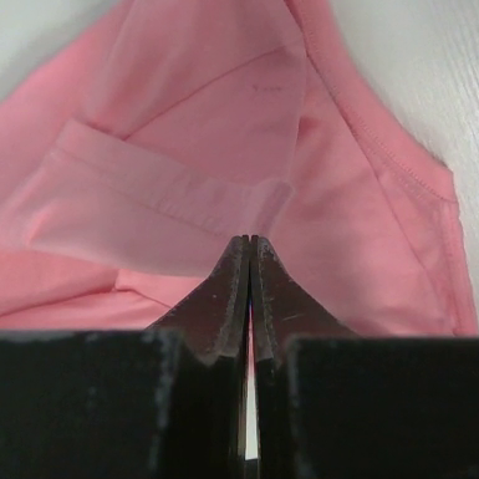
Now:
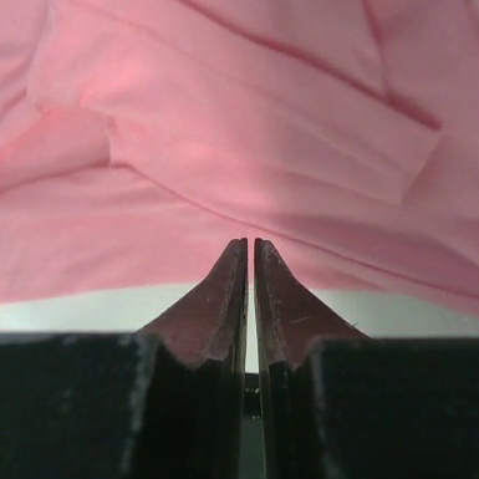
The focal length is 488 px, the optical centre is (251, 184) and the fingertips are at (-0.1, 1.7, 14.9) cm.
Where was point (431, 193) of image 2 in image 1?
[367, 290]
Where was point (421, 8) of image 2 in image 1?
[353, 182]
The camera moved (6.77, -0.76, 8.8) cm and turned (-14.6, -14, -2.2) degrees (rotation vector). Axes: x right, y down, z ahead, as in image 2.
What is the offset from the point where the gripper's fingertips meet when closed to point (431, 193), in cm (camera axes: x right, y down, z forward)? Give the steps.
Match in image 1: (367, 290)
Lens distortion: small
With the camera's turn undone = (367, 290) rotated by (14.6, 14, 2.2) degrees = (497, 174)
Shift in x = 497 - 431 = 66 px
Pixels from centre = 497 - 251 = 246 px
Depth = (focal length * move right - pixels from centre * move ahead) / shift = (488 * 6.77 - 246 * 8.8) / 66 = (3303.76 - 2164.8) / 66 = 1138.96 / 66 = 17.3 cm
Right of the camera = (x - centre x) * depth / focal length = (431 - 251) * 17.3 / 488 = 6.4 cm
Down from the camera = (y - centre y) * depth / focal length = (193 - 184) * 17.3 / 488 = 0.3 cm
Offset = (right, down, depth) - fingertips = (6.4, 0.3, 17.3) - (-0.1, 1.7, 14.9) = (6.5, -1.4, 2.4) cm
Between the fingers? no
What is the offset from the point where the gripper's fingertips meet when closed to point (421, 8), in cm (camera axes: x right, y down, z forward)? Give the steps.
Match in image 1: (353, 182)
Lens distortion: small
With the camera's turn undone = (353, 182) rotated by (14.6, 14, 2.2) degrees = (496, 55)
Shift in x = 496 - 421 = 75 px
Pixels from centre = 496 - 251 = 245 px
Depth = (focal length * move right - pixels from centre * move ahead) / shift = (488 * 6.77 - 245 * 8.8) / 75 = (3303.76 - 2156) / 75 = 1147.76 / 75 = 15.3 cm
Right of the camera = (x - centre x) * depth / focal length = (421 - 251) * 15.3 / 488 = 5.3 cm
Down from the camera = (y - centre y) * depth / focal length = (8 - 184) * 15.3 / 488 = -5.5 cm
Offset = (right, down, depth) - fingertips = (5.3, -5.5, 15.3) - (-0.1, 1.7, 14.9) = (5.4, -7.2, 0.4) cm
Between the fingers? no
